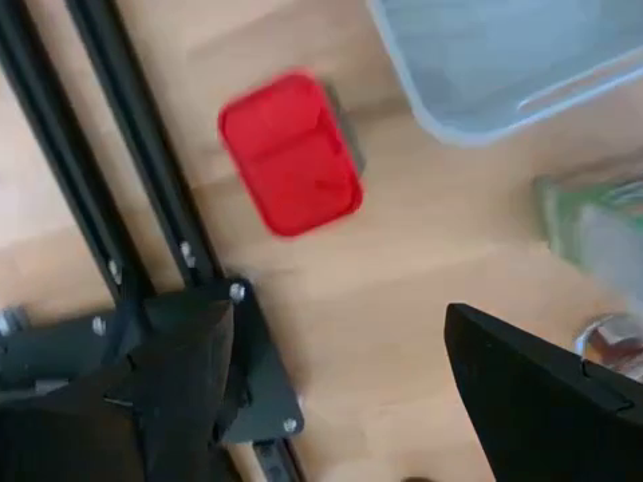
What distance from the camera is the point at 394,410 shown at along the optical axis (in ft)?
1.055

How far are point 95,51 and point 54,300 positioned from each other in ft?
0.621

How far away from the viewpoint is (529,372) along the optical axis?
2.93 inches

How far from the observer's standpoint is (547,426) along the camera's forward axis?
0.231 ft

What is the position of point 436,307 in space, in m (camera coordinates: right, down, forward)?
(0.075, 0.044, 0.291)

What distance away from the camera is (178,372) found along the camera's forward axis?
70mm

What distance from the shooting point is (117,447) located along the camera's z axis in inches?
2.06

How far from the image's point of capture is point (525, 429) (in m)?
0.076

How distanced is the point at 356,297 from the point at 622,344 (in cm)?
15.6

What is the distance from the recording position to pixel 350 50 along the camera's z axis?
245 millimetres

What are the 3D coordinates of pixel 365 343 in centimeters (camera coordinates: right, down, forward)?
(3.0, 7.2, 30.5)

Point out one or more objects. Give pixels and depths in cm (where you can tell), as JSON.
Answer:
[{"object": "clear plastic bin", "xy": [508, 60]}, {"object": "small red-lidded container", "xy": [291, 154], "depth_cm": 18.7}]

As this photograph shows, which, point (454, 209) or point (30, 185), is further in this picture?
point (30, 185)

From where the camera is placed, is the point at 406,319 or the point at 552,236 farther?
the point at 406,319

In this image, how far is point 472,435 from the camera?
0.323 m

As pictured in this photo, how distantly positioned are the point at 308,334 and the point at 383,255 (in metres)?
0.079

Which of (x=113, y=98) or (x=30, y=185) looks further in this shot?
(x=30, y=185)

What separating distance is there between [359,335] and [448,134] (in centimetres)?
16.7
